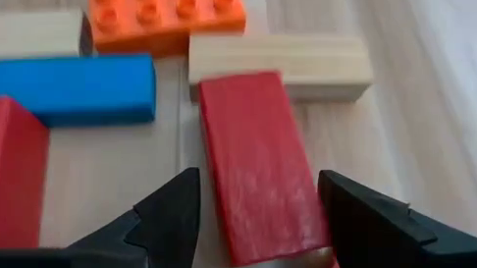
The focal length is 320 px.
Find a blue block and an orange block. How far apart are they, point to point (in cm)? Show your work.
Blue block: pixel (77, 91), depth ≈ 12.0 cm
Orange block: pixel (151, 9), depth ≈ 13.1 cm
Offset across the image ≈ 4.3 cm
Depth offset = 13.1 − 12.0 = 1.1 cm
Straight-line distance = √(offset across the image² + depth offset²) = √(4.3² + 1.1²) = 4.4 cm
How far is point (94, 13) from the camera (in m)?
0.129
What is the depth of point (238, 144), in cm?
10.0
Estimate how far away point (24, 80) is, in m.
0.121
